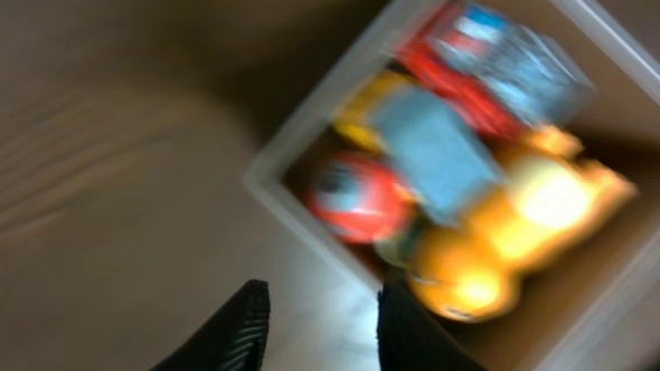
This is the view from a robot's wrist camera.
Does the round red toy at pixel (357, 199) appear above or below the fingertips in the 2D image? above
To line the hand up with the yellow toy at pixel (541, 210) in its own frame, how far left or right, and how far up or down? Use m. right 0.135 / down 0.044
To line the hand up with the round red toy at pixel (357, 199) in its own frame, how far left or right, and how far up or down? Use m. right 0.025 / down 0.039
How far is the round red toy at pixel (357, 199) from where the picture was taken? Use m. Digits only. 0.218
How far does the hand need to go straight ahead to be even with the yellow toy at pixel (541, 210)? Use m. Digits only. 0.112
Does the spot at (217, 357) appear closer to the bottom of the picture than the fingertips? yes
